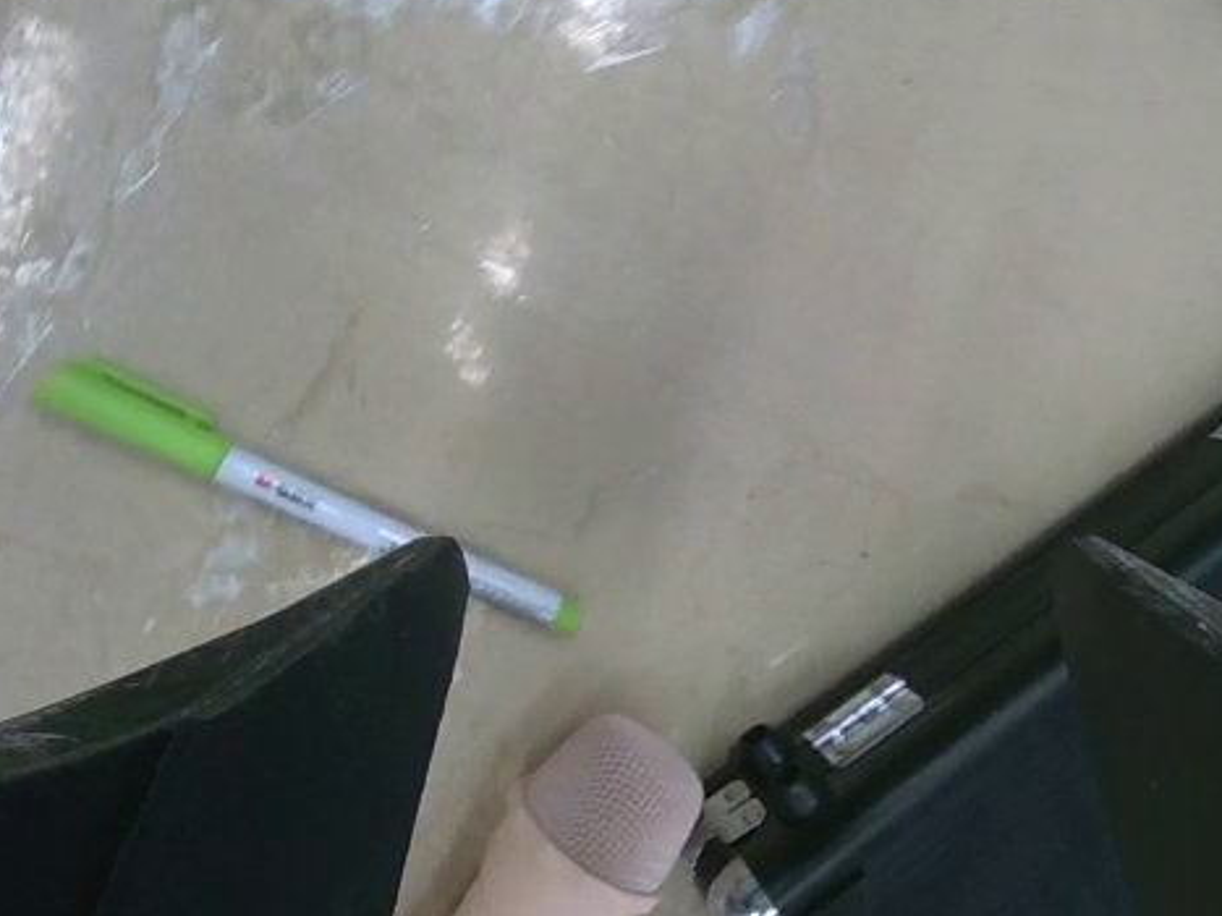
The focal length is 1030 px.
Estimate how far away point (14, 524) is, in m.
0.241
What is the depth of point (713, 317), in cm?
29.6
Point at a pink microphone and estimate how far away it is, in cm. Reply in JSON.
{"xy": [584, 846], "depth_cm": 25.8}
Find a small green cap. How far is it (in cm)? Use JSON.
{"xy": [103, 396], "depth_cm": 23.6}
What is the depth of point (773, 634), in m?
0.319
